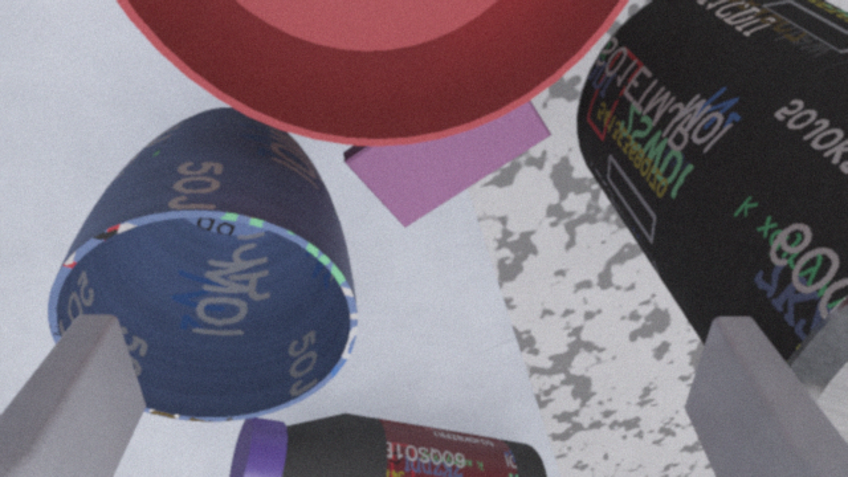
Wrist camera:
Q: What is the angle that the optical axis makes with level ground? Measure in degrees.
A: 51°
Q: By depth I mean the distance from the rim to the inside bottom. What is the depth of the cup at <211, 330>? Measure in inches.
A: 2.4 inches
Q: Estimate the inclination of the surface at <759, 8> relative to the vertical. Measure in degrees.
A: 0°
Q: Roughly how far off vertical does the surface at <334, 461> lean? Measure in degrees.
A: 24°
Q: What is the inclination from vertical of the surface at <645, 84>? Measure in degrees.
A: 0°
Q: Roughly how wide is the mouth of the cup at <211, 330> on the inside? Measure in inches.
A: 2.3 inches
